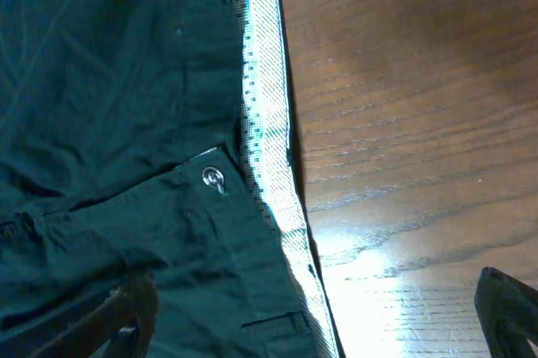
1. fingertips—the dark garment at pixel (121, 69) distance?
233 mm
